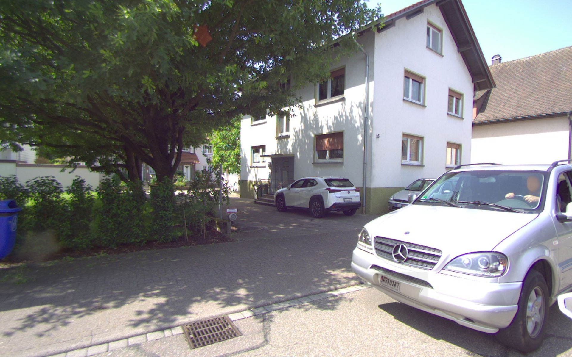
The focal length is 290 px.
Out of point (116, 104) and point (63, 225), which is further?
point (116, 104)

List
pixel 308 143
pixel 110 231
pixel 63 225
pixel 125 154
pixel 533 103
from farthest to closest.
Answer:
pixel 533 103
pixel 125 154
pixel 308 143
pixel 110 231
pixel 63 225

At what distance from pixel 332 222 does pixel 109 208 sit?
5.88 metres

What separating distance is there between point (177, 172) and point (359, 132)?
92.6 feet

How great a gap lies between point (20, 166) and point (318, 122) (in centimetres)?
2514

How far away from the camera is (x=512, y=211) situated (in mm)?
3161

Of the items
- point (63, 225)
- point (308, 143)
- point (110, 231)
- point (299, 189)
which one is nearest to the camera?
point (63, 225)

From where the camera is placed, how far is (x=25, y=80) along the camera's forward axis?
3.67 metres

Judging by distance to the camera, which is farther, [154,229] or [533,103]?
[533,103]

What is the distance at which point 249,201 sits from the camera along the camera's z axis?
54.2 feet

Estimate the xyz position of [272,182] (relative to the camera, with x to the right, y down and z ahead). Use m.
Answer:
(-0.92, 0.09, 17.10)

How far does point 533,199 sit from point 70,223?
7278mm

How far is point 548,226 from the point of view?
2.99 m

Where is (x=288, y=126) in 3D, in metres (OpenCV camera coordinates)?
(0.01, -2.79, 15.86)

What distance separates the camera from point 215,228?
7540 millimetres

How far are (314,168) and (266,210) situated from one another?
11.5 feet

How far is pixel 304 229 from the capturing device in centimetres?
766

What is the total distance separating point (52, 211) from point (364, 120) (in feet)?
33.5

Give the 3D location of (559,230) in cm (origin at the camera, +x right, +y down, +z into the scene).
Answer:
(278, 49, 301)

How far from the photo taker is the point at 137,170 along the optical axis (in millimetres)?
18344

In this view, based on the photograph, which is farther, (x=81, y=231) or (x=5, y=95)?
(x=5, y=95)

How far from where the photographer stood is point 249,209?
12.7 m

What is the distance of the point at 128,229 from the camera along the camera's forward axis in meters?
5.76
